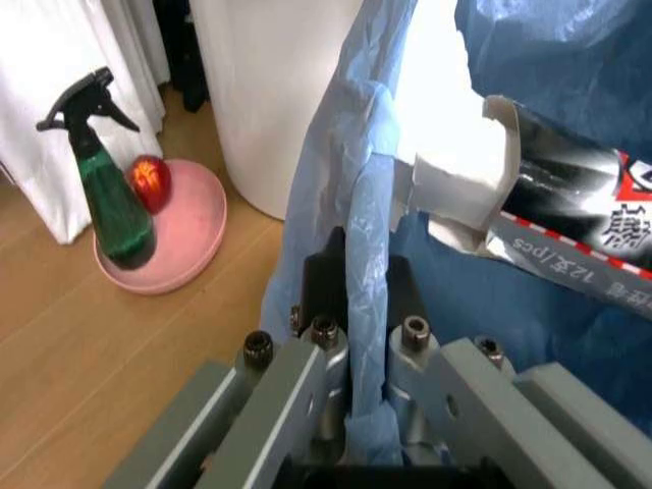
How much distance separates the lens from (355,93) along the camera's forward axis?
109 millimetres

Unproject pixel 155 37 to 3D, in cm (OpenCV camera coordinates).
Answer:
(-34.9, -32.3, 67.6)

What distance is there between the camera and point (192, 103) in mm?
711

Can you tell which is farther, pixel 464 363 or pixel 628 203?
pixel 628 203

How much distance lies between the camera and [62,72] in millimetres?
440

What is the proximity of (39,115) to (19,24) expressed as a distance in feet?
0.284

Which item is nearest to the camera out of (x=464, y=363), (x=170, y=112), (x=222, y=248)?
(x=464, y=363)

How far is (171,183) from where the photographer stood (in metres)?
0.584

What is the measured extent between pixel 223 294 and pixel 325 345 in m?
0.463

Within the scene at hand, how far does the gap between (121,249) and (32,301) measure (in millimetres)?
156

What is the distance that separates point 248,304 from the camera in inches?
20.37

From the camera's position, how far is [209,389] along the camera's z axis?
0.252ft

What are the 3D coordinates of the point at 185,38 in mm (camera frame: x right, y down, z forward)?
(-316, -356, 748)

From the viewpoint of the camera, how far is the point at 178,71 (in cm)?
73.2

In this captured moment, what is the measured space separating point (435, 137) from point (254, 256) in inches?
19.18

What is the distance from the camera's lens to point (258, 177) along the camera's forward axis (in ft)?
1.791

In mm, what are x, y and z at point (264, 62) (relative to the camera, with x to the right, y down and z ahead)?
(-73, -171, 408)

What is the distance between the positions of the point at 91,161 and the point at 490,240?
18.99 inches

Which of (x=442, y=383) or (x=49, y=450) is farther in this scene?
(x=49, y=450)

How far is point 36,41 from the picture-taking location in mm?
410

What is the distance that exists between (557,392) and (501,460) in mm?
18

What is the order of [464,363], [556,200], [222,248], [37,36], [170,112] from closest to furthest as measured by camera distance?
[464,363] → [556,200] → [37,36] → [222,248] → [170,112]
